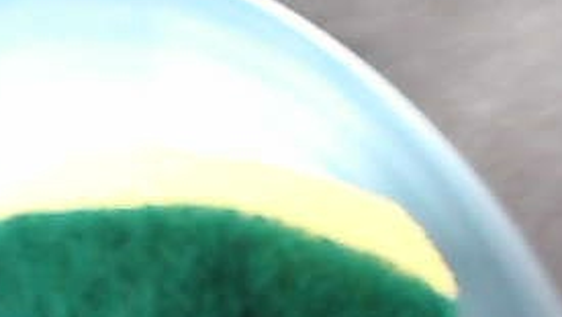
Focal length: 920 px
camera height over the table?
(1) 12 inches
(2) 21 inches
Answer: 1
